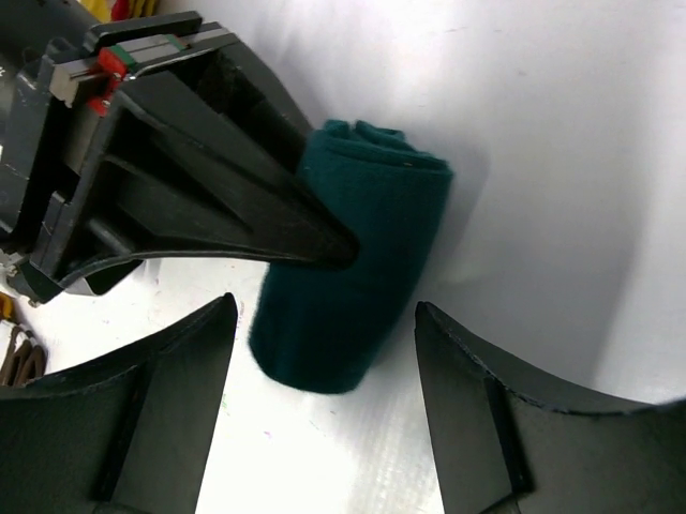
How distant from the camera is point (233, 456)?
200 millimetres

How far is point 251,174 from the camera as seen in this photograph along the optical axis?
0.122 meters

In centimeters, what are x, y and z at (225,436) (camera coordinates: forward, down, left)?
(20.4, 8.6, 5.7)

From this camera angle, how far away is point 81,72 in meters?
0.108

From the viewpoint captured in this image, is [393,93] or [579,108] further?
[393,93]

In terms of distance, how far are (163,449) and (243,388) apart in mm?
110

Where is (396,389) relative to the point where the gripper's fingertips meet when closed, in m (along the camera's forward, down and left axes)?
(0.010, 0.031, -0.027)

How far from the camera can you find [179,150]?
12.4cm

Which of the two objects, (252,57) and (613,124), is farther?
(252,57)

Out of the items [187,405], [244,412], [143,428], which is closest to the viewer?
[143,428]

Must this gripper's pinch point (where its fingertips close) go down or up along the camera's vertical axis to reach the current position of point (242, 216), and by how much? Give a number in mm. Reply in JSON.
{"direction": "up", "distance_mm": 31}

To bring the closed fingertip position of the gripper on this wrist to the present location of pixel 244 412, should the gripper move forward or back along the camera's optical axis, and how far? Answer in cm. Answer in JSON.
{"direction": "forward", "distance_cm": 4.9}

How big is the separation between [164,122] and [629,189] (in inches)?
5.28

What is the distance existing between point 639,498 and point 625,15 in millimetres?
142

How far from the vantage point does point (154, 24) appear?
0.127 meters

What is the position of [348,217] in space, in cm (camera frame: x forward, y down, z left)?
(13.0, -1.3, -0.2)

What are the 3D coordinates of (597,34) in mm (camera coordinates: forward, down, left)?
(131, -71, -81)

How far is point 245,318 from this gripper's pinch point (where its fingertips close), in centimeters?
6.7

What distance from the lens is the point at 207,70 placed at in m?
0.145

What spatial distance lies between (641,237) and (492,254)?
43mm

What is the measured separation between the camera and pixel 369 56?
0.174 m

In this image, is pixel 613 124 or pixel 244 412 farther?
pixel 244 412

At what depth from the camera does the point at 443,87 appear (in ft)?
0.512

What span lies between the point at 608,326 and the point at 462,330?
48 millimetres

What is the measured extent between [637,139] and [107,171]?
0.160 meters

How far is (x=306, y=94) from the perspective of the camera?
190mm

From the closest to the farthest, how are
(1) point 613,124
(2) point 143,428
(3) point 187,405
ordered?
(2) point 143,428
(3) point 187,405
(1) point 613,124
